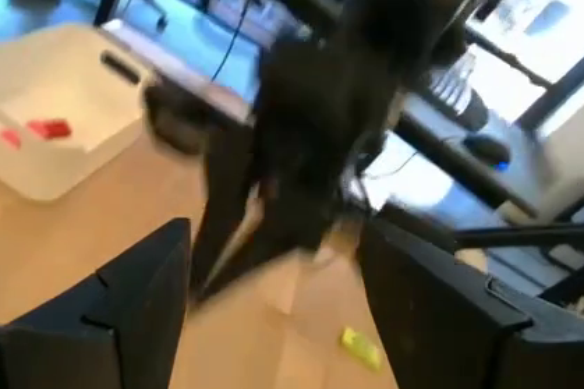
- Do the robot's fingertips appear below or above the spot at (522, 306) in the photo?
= Above.
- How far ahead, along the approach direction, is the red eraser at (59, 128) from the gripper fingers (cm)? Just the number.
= 37.0
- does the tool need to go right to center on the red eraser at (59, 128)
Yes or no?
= No.
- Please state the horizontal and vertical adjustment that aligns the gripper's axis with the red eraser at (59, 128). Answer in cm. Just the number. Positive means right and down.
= (-20.1, 7.4)
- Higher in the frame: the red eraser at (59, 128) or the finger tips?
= The red eraser at (59, 128).
